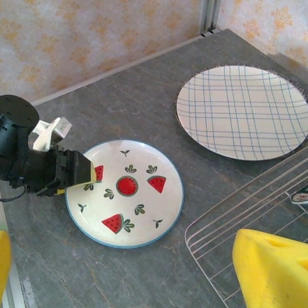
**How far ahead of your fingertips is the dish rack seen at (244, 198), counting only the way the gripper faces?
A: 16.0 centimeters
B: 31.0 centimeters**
B

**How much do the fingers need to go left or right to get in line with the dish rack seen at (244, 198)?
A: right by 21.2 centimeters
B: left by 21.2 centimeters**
A

